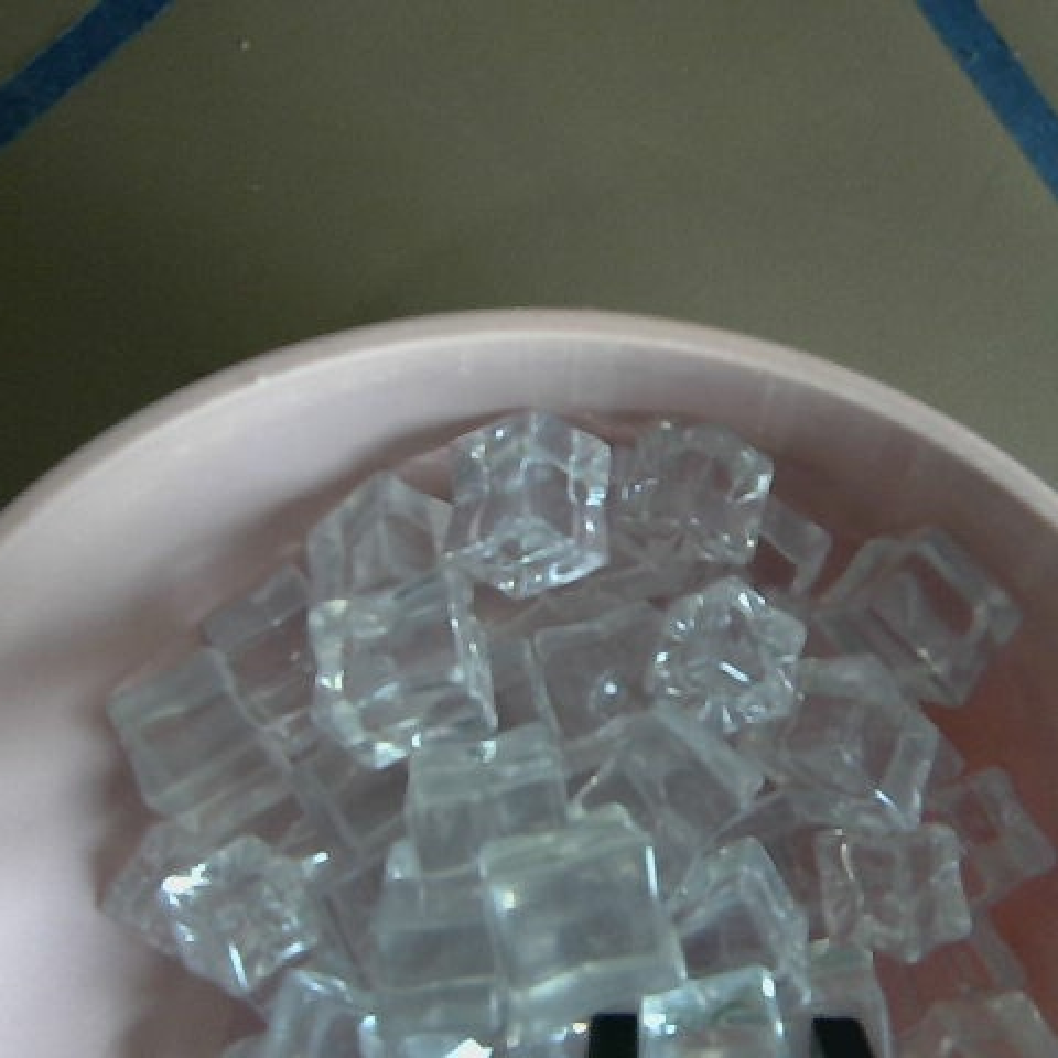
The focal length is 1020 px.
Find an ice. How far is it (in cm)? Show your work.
Pixel: (530, 472)
Edges: (525, 596), (530, 413)
Size in pixels = √((530 - 525)² + (596 - 413)²) = 183 px
Real size ≈ 3.1 cm
Distance = focal length × real size / size in pixels = 1020 × 3.1 / 183 = 17.3 cm
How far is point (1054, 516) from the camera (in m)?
0.126
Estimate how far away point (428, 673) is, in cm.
16.5
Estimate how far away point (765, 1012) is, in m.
0.154
